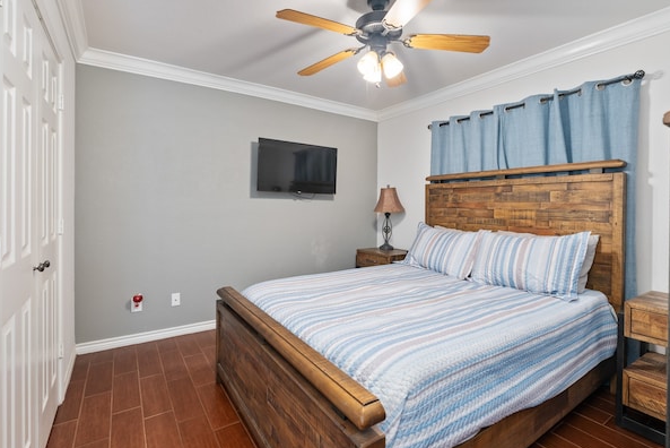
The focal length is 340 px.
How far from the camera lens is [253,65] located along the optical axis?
9.92 feet

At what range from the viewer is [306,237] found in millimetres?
3960

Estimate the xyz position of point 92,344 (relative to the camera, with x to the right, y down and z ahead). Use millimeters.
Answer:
(-2022, 1002, 2856)

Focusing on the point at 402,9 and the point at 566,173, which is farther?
the point at 566,173

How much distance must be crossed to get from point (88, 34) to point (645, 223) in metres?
4.17

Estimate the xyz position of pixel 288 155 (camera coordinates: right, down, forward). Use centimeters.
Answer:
(-50, -74, 368)

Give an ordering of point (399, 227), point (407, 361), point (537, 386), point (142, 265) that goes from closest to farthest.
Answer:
point (407, 361)
point (537, 386)
point (142, 265)
point (399, 227)

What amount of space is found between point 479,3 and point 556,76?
114 centimetres

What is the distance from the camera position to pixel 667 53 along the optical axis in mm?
2234

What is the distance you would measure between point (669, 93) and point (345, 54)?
2144 millimetres

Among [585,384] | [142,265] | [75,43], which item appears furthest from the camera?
[142,265]

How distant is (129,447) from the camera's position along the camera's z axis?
5.80 feet

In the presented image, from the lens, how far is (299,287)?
2268mm

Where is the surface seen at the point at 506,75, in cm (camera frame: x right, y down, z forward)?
(154, -133, 304)

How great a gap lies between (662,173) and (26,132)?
355 centimetres

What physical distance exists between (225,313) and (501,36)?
9.17 feet

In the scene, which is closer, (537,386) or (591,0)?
(537,386)

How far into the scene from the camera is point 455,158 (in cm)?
344

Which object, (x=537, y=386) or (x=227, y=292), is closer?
(x=537, y=386)

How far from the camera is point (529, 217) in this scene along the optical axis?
9.25 feet

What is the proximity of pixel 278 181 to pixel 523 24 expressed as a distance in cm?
249

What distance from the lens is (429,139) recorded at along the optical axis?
3.84 metres

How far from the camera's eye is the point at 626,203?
2.33m
